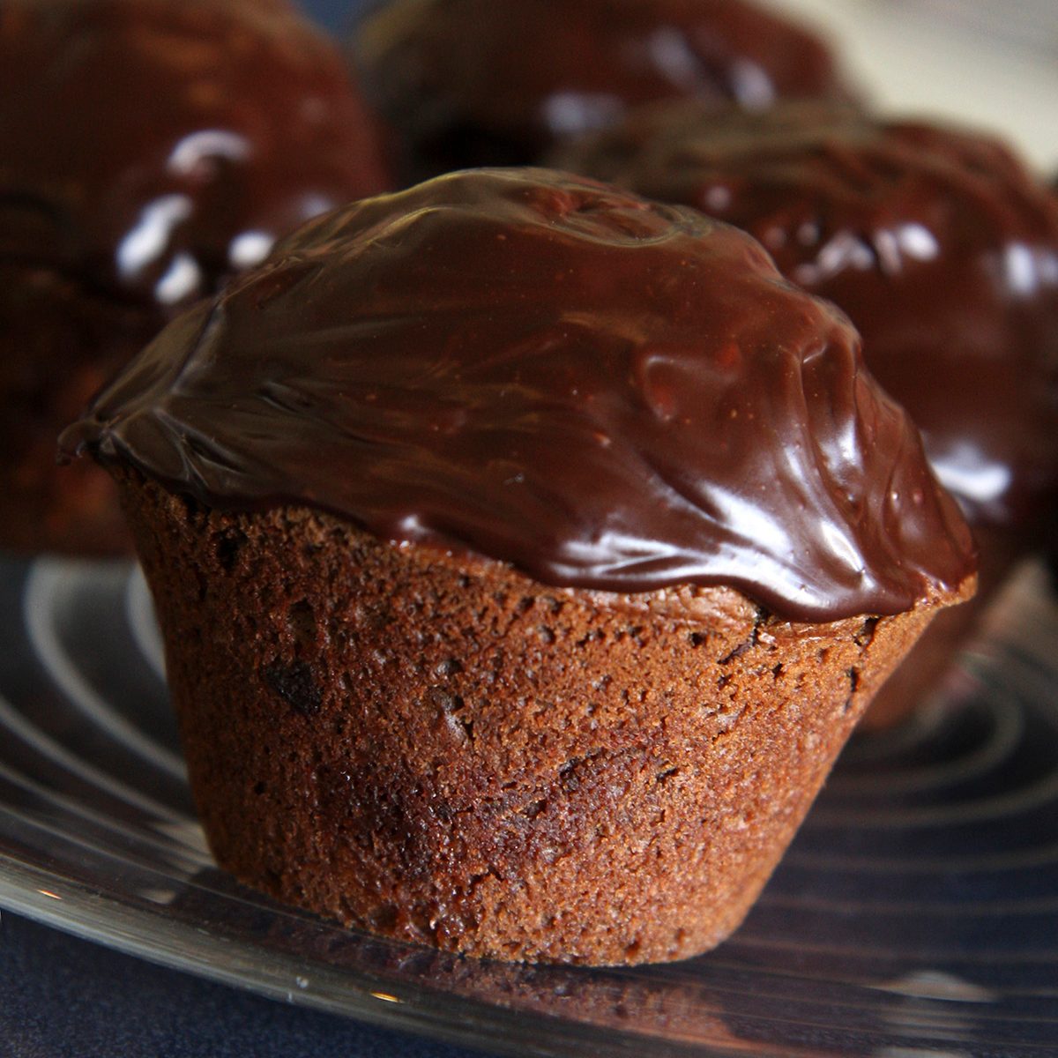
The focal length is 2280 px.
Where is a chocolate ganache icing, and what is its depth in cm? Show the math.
Position in the image: (550, 398)
Edge pixels: (163, 334), (950, 499)
Span in the image = sqrt((950 - 163)^2 + (499 - 334)^2) = 804 px
Real span: about 6.1 cm
Distance from the camera = focal length * real span / span in the image = 2280 * 6.1 / 804 = 17.3 cm
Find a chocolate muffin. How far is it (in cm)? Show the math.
Position in the image: (519, 562)
Edge pixels: (63, 443), (894, 658)
Span in the image = sqrt((894 - 63)^2 + (658 - 443)^2) = 858 px
Real span: about 6.7 cm
Distance from the camera = focal length * real span / span in the image = 2280 * 6.7 / 858 = 17.8 cm
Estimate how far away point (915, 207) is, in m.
0.237
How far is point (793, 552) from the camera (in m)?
0.172
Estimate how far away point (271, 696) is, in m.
0.182
